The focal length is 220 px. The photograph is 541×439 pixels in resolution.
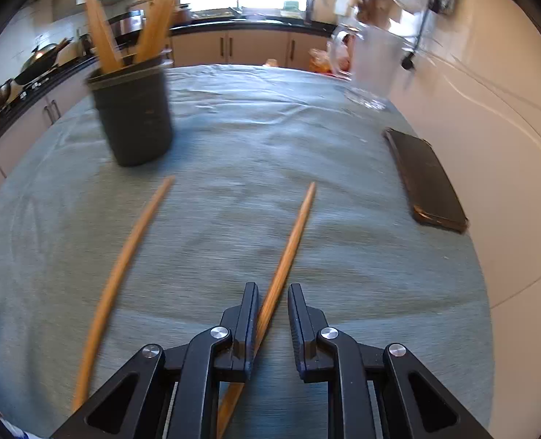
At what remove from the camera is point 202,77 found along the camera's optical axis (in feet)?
1.151

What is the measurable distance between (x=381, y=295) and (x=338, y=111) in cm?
26.6

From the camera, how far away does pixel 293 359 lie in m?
0.105

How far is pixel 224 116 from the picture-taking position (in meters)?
0.251

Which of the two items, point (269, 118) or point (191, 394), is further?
point (269, 118)

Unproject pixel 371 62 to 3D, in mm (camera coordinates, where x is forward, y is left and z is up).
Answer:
(275, -165, 264)

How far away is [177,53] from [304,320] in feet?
5.296

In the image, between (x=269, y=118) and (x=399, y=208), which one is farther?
(x=269, y=118)

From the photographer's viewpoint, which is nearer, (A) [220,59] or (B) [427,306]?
(B) [427,306]

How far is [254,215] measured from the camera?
0.536ft

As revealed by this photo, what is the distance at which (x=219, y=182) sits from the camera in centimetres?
18.2

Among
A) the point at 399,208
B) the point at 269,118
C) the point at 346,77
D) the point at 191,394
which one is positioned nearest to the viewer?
the point at 191,394

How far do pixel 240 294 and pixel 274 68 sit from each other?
0.468 m

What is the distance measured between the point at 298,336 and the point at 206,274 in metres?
0.076

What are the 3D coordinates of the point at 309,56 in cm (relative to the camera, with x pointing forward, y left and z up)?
(107.2, -23.1, 99.0)

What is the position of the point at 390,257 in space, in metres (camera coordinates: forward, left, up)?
(0.151, -0.091, -0.028)

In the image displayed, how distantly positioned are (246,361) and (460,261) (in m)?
0.208

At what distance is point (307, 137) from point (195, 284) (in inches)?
7.50

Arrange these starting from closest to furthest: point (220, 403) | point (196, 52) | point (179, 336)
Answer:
1. point (220, 403)
2. point (179, 336)
3. point (196, 52)

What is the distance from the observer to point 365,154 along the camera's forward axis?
9.04 inches

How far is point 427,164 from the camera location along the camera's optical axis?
0.222 metres

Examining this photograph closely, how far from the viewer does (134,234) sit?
0.474 feet

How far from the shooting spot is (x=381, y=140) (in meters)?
0.257
